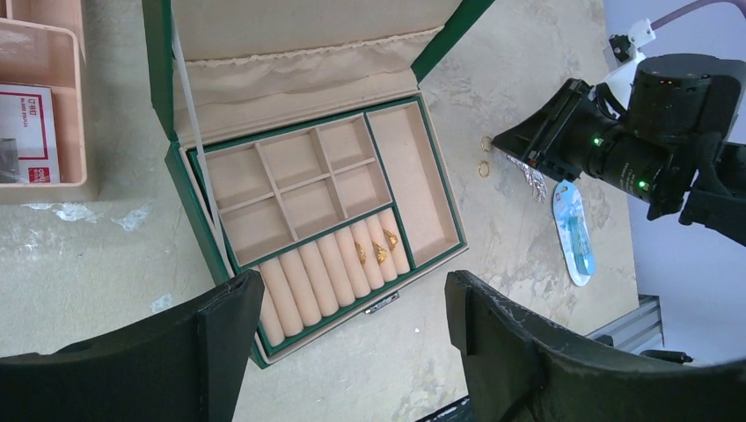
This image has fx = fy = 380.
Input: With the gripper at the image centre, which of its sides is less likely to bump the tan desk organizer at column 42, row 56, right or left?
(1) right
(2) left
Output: (1) right
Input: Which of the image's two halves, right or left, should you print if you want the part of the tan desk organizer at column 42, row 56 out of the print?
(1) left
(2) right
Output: (2) right
